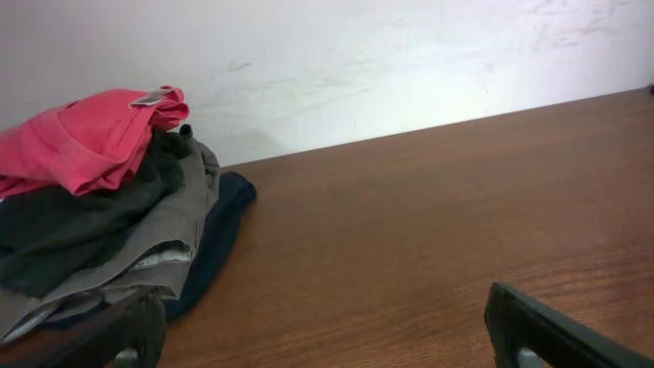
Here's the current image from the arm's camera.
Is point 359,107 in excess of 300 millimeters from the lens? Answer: Yes.
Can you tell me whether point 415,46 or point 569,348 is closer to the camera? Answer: Point 569,348.
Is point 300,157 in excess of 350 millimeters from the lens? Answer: Yes.
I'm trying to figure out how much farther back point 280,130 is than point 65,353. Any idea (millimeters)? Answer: 545 millimeters.
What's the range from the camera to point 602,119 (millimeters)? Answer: 583 millimeters.
